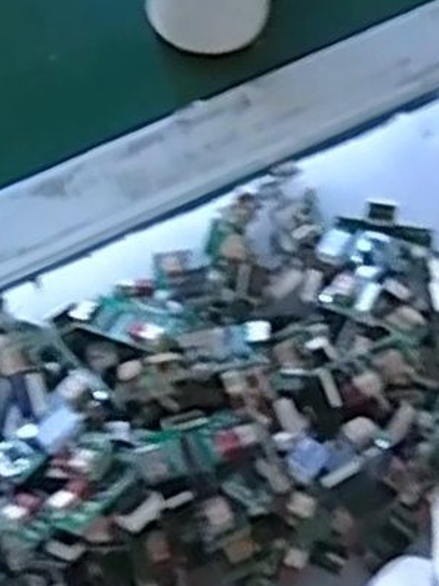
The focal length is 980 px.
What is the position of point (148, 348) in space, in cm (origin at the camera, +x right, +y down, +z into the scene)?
(-2.3, 1.8, 32.2)

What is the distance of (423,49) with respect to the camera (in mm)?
453

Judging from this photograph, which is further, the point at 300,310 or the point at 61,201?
the point at 61,201

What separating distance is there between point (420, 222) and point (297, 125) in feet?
0.28

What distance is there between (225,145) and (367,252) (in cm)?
10.1

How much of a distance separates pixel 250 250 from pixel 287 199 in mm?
31

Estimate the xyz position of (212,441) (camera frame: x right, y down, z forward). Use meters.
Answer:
(-0.002, 0.044, 0.302)

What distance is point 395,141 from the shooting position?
0.40 meters

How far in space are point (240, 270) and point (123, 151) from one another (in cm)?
10.5

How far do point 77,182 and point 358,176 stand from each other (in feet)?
0.40

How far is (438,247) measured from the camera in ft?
1.21

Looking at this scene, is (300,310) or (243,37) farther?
(243,37)

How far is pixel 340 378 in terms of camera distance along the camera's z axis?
324 mm

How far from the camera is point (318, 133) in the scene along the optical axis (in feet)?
1.43

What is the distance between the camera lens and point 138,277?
0.36 meters

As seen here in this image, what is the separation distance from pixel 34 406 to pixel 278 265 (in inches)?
4.16

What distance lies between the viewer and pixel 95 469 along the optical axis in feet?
0.96

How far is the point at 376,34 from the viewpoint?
0.45m

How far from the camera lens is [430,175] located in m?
0.39

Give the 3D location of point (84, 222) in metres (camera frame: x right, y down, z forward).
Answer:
(-0.057, -0.030, 0.411)
